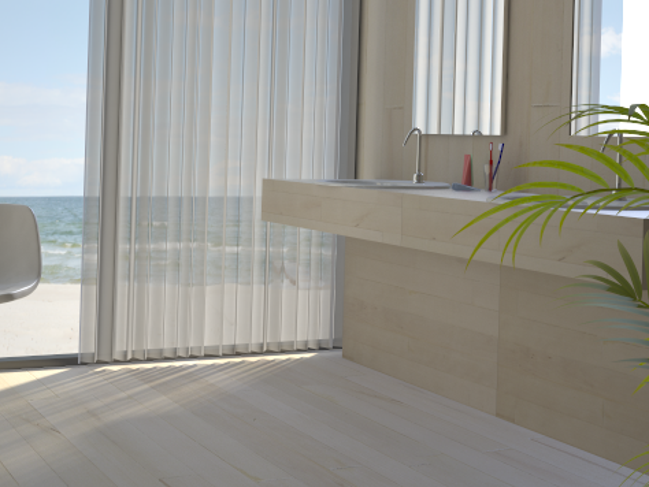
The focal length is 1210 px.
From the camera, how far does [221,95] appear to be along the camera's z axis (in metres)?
5.06

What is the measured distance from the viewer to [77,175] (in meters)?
14.9

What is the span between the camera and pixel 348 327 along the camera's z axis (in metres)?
5.27

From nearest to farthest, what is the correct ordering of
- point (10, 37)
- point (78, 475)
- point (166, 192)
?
point (78, 475) → point (166, 192) → point (10, 37)

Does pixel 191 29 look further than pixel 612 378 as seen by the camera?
Yes

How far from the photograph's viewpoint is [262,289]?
5209 millimetres

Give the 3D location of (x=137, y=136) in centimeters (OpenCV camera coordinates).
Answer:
(-76, -44, 496)

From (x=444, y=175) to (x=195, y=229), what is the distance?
108 centimetres

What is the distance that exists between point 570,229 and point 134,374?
7.40 ft

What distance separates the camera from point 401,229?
4015 mm

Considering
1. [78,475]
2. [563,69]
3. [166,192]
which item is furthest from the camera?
[166,192]

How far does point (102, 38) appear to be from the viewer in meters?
4.81

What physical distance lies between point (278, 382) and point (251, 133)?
1075mm

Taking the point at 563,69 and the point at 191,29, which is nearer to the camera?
the point at 563,69

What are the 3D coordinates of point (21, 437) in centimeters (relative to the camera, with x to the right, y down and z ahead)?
(-93, 59, 385)

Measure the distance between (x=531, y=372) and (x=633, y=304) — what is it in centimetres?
227

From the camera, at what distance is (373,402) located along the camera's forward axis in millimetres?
4433

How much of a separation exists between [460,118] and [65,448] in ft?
6.27

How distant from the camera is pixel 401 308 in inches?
190

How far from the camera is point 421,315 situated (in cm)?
470

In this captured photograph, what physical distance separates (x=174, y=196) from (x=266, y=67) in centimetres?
67

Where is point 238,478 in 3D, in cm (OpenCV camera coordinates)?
(-23, 64, 344)
